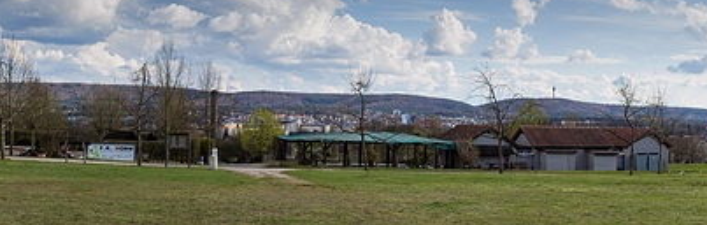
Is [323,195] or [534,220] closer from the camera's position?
[534,220]

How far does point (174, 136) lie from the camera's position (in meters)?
65.6

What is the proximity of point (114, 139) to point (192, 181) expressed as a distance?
1877 inches

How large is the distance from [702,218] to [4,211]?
16837 millimetres

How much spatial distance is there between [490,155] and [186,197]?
152 feet

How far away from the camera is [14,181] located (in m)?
24.1

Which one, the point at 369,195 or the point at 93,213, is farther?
the point at 369,195

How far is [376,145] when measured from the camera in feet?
220

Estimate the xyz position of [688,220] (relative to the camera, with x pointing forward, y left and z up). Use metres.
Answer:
(17.68, -8.09, -2.60)

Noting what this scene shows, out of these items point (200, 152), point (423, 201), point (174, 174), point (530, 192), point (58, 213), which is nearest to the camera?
point (58, 213)

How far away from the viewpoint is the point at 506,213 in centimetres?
1903

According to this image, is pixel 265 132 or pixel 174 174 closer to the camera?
pixel 174 174

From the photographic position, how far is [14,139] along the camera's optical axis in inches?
2857

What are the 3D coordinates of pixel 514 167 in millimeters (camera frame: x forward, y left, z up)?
(64815, -14393, -4927)

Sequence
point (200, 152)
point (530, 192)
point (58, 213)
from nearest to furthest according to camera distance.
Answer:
point (58, 213), point (530, 192), point (200, 152)

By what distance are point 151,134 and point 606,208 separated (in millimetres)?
57377

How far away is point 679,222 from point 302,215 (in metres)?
9.03

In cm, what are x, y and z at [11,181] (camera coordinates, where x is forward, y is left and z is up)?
(2404, 1156, -234)

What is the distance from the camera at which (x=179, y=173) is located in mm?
34572

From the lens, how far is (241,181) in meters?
29.5

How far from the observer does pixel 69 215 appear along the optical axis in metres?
16.8

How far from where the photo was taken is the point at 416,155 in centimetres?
6624

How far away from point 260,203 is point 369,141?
136ft
